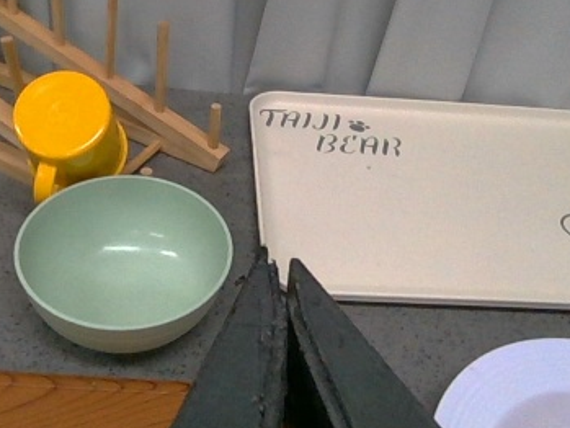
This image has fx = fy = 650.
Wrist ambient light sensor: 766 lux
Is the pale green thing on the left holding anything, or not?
No, it's empty
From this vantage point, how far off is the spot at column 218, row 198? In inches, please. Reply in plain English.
The camera is separated from the spot at column 218, row 198 by 21.9 inches.
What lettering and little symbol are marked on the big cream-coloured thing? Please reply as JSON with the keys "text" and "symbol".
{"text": "TAIJI BEAR", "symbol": "paw print"}
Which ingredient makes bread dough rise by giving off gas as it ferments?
Yeast
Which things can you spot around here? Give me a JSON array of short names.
["yellow mug", "wooden rack with pegs", "green bowl", "cream tray", "white round dish", "wooden surface edge", "grey curtain", "dark gripper fingers"]
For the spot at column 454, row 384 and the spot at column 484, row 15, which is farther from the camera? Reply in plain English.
Of the spot at column 454, row 384 and the spot at column 484, row 15, the one farther from the camera is the spot at column 484, row 15.
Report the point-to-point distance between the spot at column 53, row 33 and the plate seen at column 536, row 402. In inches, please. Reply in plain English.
The distance of the spot at column 53, row 33 from the plate seen at column 536, row 402 is about 19.8 inches.
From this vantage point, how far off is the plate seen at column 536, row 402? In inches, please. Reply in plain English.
The distance between the camera and the plate seen at column 536, row 402 comes out to 16.4 inches.
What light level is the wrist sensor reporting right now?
The wrist sensor is reporting 766 lux.
